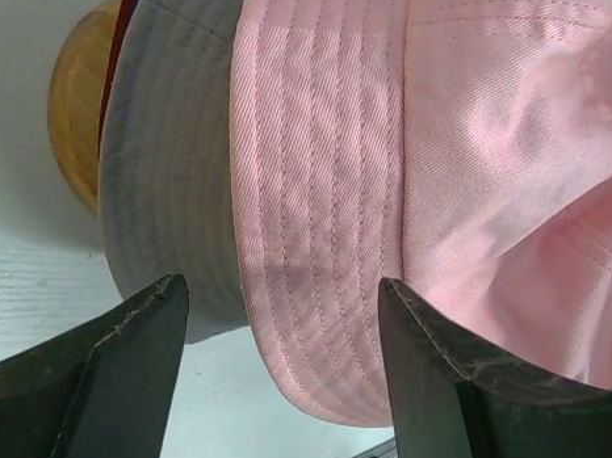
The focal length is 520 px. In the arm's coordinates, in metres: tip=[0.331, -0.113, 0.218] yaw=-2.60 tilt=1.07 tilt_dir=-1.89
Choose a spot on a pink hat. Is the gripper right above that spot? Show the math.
Pink hat: at (481, 100)
Spot straight below the gripper: (252, 280)
Error right in the picture ≈ 0.042 m
Error up in the picture ≈ 0.053 m
Picture right, in the arm's axes = (cos(yaw), sin(yaw)) = (cos(-2.60), sin(-2.60)) = (-0.857, -0.516)
Picture up, in the arm's axes = (-sin(yaw), cos(yaw)) = (0.516, -0.857)
Move = error right × picture right + error up × picture up = 0.042 × (-0.857, -0.516) + 0.053 × (0.516, -0.857) = (-0.009, -0.067) m
New position = tip + move = (0.331, -0.113) + (-0.009, -0.067) = (0.322, -0.180) m
Distance to move = √((-0.009)² + (-0.067)²) = 0.068 m
Lined up (within 0.02 m)? 0.068 ≥ 0.02, so no
